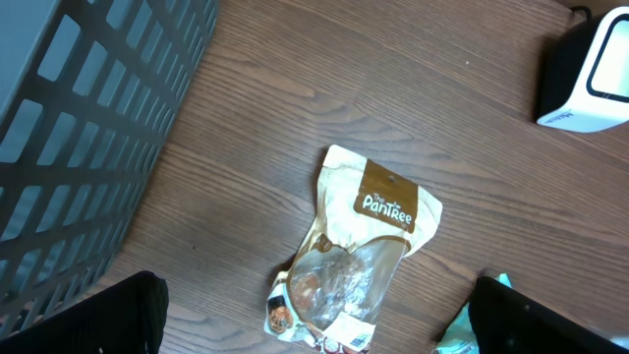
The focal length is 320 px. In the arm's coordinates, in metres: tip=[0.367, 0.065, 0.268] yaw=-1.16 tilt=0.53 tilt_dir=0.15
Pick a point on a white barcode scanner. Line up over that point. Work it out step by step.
White barcode scanner: pixel (584, 93)
Spot straight below the gripper: (278, 219)
Error right in the image ≈ 0.333 m
Error up in the image ≈ 0.146 m
Image right, in the arm's axes = (cos(yaw), sin(yaw)) = (cos(-1.16), sin(-1.16)) = (0.399, -0.917)
Image up, in the arm's axes = (-sin(yaw), cos(yaw)) = (0.917, 0.399)
Move = error right × image right + error up × image up = 0.333 × (0.399, -0.917) + 0.146 × (0.917, 0.399) = (0.267, -0.247) m
Goal = tip + move = (0.367, 0.065) + (0.267, -0.247) = (0.634, -0.182) m
Distance to move = √(0.267² + (-0.247)²) = 0.364 m
Lined up already (within 0.02 m)? 0.364 ≥ 0.02, so no
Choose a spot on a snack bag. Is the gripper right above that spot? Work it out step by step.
Snack bag: pixel (378, 214)
Spot straight below the gripper: (278, 219)
Error right in the image ≈ 0.101 m
Error up in the image ≈ 0.009 m
Image right, in the arm's axes = (cos(yaw), sin(yaw)) = (cos(-1.16), sin(-1.16)) = (0.399, -0.917)
Image up, in the arm's axes = (-sin(yaw), cos(yaw)) = (0.917, 0.399)
Move = error right × image right + error up × image up = 0.101 × (0.399, -0.917) + 0.009 × (0.917, 0.399) = (0.049, -0.089) m
Goal = tip + move = (0.367, 0.065) + (0.049, -0.089) = (0.416, -0.024) m
Distance to move = √(0.049² + (-0.089)²) = 0.102 m
Lined up (within 0.02 m)? 0.102 ≥ 0.02, so no
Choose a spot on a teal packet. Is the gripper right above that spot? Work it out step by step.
Teal packet: pixel (457, 337)
Spot straight below the gripper: (278, 219)
Error right in the image ≈ 0.210 m
Error up in the image ≈ -0.136 m
Image right, in the arm's axes = (cos(yaw), sin(yaw)) = (cos(-1.16), sin(-1.16)) = (0.399, -0.917)
Image up, in the arm's axes = (-sin(yaw), cos(yaw)) = (0.917, 0.399)
Move = error right × image right + error up × image up = 0.210 × (0.399, -0.917) + (-0.136) × (0.917, 0.399) = (-0.041, -0.247) m
Goal = tip + move = (0.367, 0.065) + (-0.041, -0.247) = (0.326, -0.182) m
Distance to move = √((-0.041)² + (-0.247)²) = 0.250 m
Lined up (within 0.02 m)? 0.250 ≥ 0.02, so no
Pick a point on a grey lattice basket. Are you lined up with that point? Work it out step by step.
Grey lattice basket: pixel (101, 55)
Spot straight below the gripper: (278, 219)
Error right in the image ≈ -0.101 m
Error up in the image ≈ 0.099 m
Image right, in the arm's axes = (cos(yaw), sin(yaw)) = (cos(-1.16), sin(-1.16)) = (0.399, -0.917)
Image up, in the arm's axes = (-sin(yaw), cos(yaw)) = (0.917, 0.399)
Move = error right × image right + error up × image up = -0.101 × (0.399, -0.917) + 0.099 × (0.917, 0.399) = (0.050, 0.132) m
Goal = tip + move = (0.367, 0.065) + (0.050, 0.132) = (0.417, 0.197) m
Distance to move = √(0.050² + 0.132²) = 0.141 m
Lined up (within 0.02 m)? 0.141 ≥ 0.02, so no
